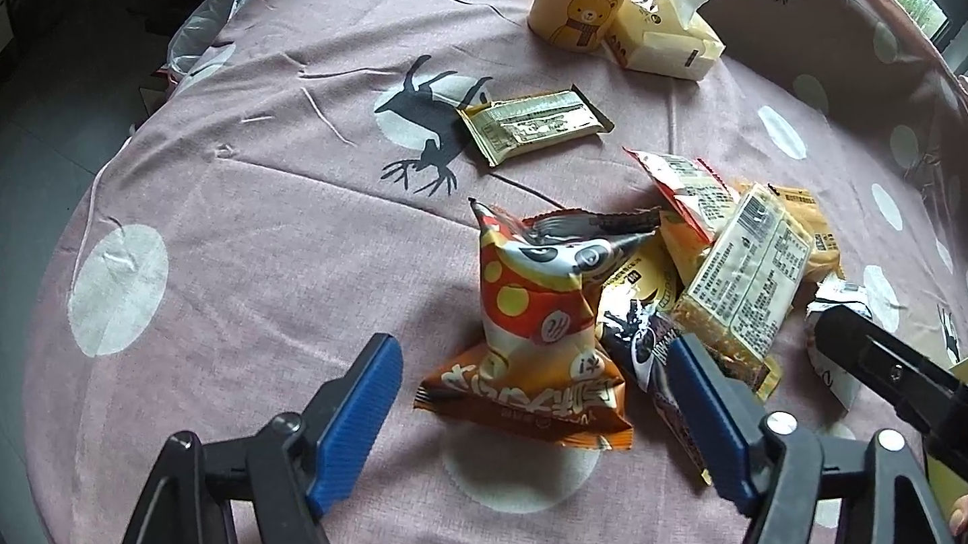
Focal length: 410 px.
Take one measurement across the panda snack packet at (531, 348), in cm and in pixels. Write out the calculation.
Real span ≈ 8.6 cm
Edge pixels: (521, 434), (547, 213)
Apparent span = √((547 - 521)² + (434 - 213)²) = 223 px
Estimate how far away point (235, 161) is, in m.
0.164
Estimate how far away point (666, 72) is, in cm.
33.3
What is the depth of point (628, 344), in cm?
17.5
